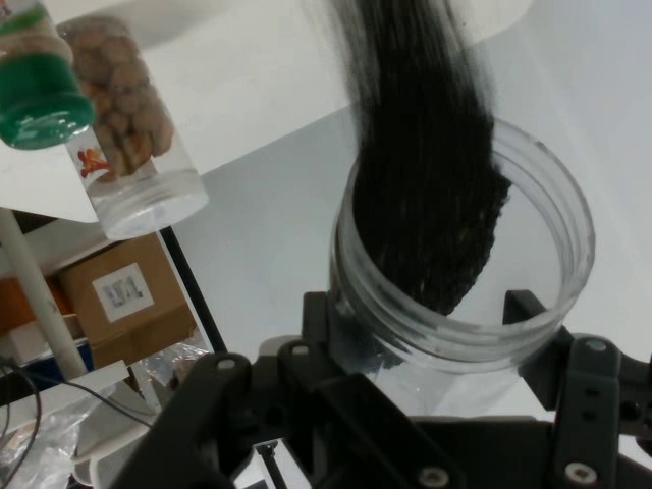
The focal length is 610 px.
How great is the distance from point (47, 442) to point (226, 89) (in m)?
1.261

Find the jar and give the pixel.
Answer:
(465,204)

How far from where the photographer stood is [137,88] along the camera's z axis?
36.3cm

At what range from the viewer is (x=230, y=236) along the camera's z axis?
3.647ft

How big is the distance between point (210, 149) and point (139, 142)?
338 mm

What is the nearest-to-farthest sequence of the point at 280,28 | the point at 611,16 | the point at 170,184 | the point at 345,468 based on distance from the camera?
the point at 345,468 < the point at 170,184 < the point at 280,28 < the point at 611,16

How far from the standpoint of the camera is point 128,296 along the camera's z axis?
4.371ft

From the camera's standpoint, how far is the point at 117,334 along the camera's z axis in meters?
1.332

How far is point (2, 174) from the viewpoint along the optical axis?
0.512m

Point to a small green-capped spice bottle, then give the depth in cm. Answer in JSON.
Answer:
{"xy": [36, 75], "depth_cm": 22.8}

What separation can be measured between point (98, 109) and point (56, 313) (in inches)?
31.46

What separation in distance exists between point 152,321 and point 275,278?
0.387 meters

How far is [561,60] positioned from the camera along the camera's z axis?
0.927 m

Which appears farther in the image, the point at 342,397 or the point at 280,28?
the point at 280,28

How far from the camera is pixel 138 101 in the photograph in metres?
0.361

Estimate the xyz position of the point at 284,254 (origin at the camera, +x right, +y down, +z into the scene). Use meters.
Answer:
(-0.075, 0.019, 1.085)

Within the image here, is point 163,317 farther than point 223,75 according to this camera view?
Yes

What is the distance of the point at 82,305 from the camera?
1.327 m

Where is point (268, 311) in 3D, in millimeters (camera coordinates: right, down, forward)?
(-106, 123, 1109)
